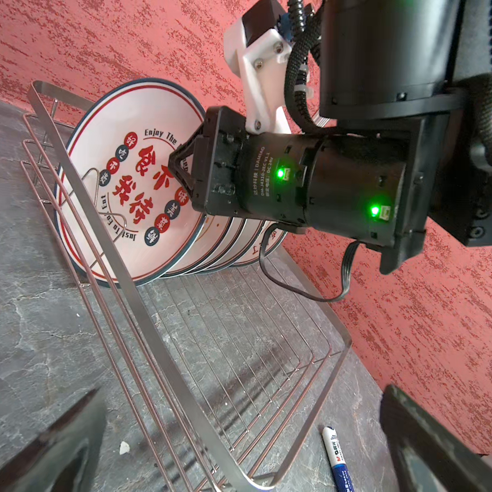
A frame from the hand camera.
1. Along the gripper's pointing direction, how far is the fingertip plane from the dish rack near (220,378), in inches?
7.0
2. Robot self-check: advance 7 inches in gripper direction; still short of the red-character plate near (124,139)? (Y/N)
Y.
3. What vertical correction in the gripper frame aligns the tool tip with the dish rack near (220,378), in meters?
down by 0.205
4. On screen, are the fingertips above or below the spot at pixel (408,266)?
Below.
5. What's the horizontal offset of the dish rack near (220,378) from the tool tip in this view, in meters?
left by 0.025
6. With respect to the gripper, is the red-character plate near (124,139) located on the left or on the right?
left
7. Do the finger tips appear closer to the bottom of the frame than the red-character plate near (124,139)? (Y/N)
Y.
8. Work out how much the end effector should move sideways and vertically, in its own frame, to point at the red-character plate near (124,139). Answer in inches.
left by 5.0 / up by 1.9
